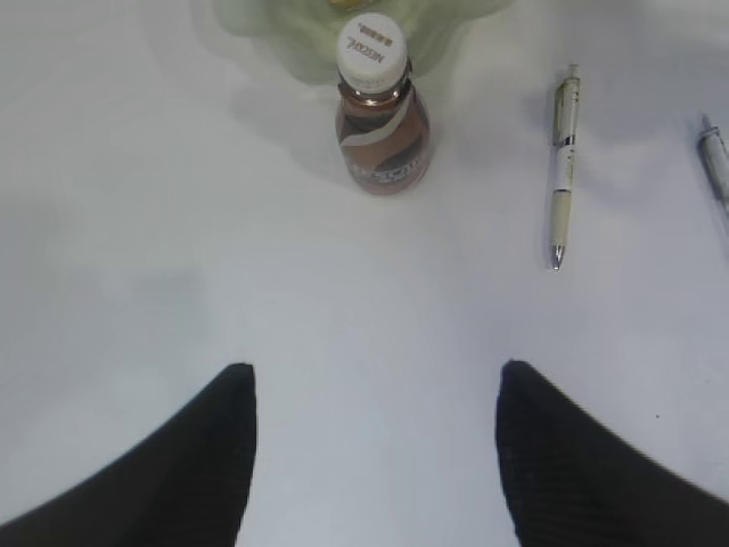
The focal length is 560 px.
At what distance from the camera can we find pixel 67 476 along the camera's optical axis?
391 millimetres

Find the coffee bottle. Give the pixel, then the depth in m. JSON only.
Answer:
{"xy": [378, 114], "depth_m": 0.283}

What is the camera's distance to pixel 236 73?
1.414ft

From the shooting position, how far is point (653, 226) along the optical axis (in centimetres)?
38.7

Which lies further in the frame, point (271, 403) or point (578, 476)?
point (271, 403)

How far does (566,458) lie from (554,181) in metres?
0.340

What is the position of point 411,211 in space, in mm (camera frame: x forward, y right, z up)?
(402, 33, 32)

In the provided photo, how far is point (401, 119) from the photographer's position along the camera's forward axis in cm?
29.7

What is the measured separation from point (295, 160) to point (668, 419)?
0.309 metres

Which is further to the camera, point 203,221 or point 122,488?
point 203,221

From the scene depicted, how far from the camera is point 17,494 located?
391 millimetres

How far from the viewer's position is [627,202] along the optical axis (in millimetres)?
391

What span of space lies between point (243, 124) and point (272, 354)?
173 millimetres

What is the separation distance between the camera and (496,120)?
409 millimetres

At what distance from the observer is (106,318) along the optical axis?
16.02 inches

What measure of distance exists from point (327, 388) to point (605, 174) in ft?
0.803

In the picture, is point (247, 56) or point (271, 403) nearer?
point (271, 403)

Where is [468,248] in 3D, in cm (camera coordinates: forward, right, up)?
(39.5, 7.3, 0.4)
